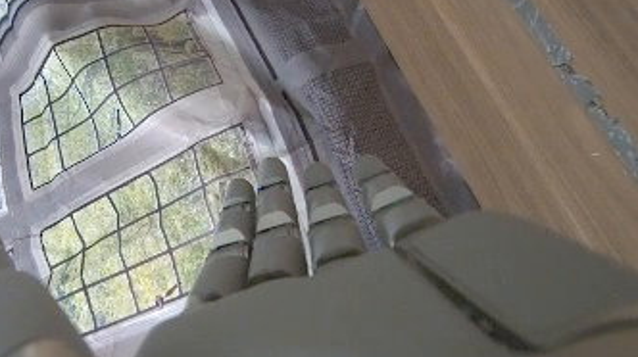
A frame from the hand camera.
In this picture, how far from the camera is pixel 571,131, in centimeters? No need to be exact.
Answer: roughly 33 centimeters
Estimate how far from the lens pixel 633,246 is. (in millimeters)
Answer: roughly 334 millimeters
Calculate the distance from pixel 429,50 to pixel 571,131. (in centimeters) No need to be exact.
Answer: roughly 19 centimeters
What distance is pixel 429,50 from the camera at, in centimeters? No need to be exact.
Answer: roughly 49 centimeters
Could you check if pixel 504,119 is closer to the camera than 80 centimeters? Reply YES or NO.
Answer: YES
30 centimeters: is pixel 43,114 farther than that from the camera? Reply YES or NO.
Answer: YES
